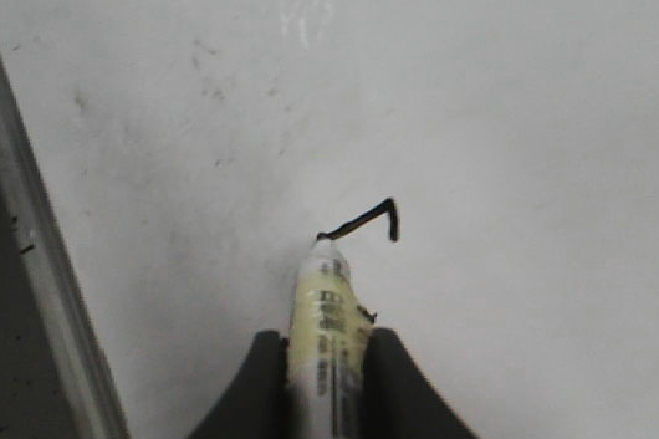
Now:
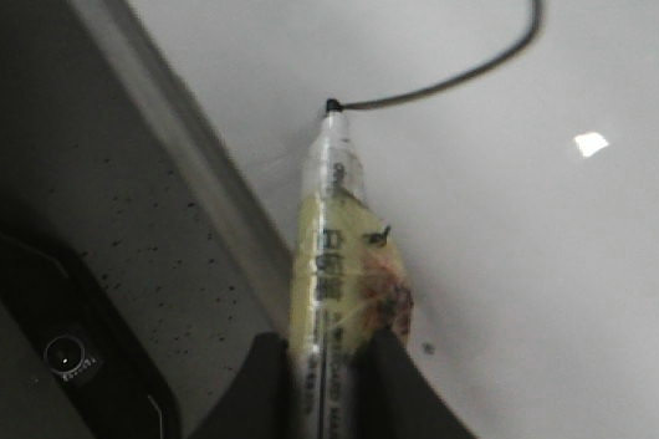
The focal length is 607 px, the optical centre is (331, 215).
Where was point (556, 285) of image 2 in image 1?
out of view
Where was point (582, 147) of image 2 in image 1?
out of view
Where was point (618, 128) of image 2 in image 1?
out of view
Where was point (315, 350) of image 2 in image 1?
moved
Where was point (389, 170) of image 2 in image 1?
out of view
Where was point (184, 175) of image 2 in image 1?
[82, 438]
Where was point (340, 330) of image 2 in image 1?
moved
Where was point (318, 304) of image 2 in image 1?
moved
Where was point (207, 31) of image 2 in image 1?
[133, 319]
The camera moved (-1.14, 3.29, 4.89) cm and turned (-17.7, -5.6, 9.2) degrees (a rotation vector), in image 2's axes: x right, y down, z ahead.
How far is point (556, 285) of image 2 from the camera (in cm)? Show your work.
Match in image 1: out of view, so can't triangulate
Estimated depth ≈ 15.6 cm
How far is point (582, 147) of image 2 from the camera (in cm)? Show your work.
Match in image 1: out of view, so can't triangulate
Estimated depth ≈ 14.6 cm
